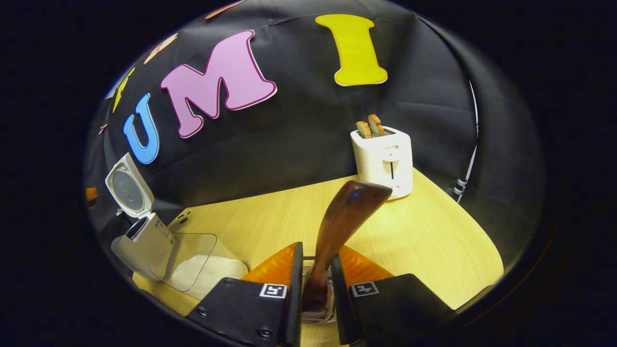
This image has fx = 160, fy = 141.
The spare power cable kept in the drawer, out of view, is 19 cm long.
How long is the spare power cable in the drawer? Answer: The spare power cable is 19 cm long.
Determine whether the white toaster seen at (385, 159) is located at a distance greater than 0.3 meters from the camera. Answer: No
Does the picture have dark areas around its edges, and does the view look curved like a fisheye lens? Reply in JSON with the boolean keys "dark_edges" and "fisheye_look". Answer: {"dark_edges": true, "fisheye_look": true}
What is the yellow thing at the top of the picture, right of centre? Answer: It is a large yellow letter I on the black backdrop.
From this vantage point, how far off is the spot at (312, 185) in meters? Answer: 0.523
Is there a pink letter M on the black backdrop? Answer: Yes, a pink letter M is on the black backdrop.
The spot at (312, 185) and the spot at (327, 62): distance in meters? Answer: 0.437
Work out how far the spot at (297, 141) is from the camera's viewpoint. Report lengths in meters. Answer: 0.433
